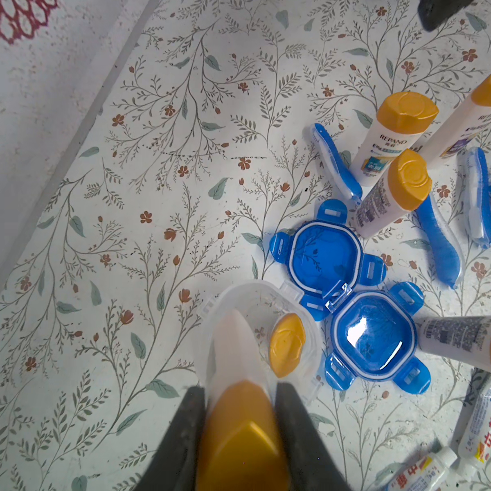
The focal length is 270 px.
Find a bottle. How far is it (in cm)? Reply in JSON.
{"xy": [406, 115], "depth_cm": 22.1}
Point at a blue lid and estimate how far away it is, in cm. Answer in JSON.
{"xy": [374, 329], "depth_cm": 28.8}
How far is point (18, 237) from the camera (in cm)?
35.8
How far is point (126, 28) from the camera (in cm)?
43.1
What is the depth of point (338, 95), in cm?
35.2
